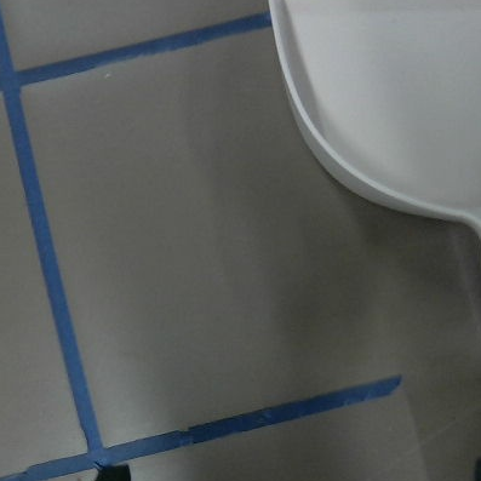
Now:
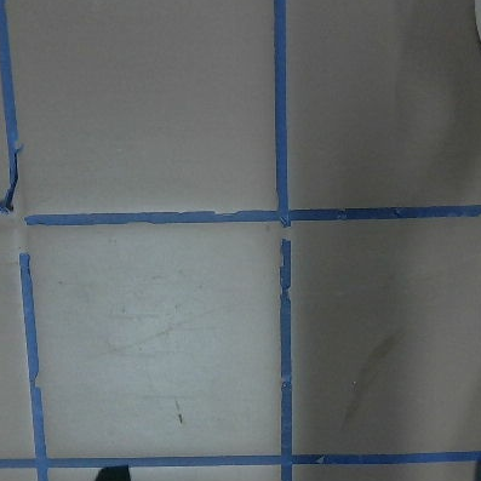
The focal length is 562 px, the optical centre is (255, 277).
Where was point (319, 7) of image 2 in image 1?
[86, 162]
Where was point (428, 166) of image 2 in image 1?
[294, 340]
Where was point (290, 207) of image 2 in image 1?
[105, 445]
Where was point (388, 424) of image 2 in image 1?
out of view
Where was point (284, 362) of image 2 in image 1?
out of view
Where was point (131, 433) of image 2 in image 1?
out of view
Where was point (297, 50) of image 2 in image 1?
[68, 223]
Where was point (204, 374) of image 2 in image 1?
out of view
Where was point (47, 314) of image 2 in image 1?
out of view
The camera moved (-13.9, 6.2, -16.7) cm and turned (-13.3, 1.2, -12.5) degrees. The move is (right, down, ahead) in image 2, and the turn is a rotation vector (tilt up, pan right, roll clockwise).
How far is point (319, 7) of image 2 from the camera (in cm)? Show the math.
Match in image 1: (86, 162)
Lens distortion: small
Corrected for the turn = (86, 162) rotated by (13.3, -1.2, 12.5) degrees = (104, -24)
Shift in x = 104 − 319 = -215 px
Pixels from centre = 104 − 255 = -151 px
Depth = (focal length × move right − pixels from centre × move ahead) / shift = (562 × (-13.9) − (-151) × (-16.7)) / (-215) = (-7811.8 − 2521.7) / (-215) = -10333.5 / (-215) = 48.1 cm
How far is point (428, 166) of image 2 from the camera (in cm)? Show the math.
Match in image 1: (294, 340)
Lens distortion: small
Corrected for the turn = (294, 340) rotated by (13.3, -1.2, 12.5) degrees = (282, 216)
Shift in x = 282 − 428 = -146 px
Pixels from centre = 282 − 255 = 27 px
Depth = (focal length × move right − pixels from centre × move ahead) / shift = (562 × (-13.9) − 27 × (-16.7)) / (-146) = (-7811.8 − (-450.9)) / (-146) = -7360.9 / (-146) = 50.4 cm
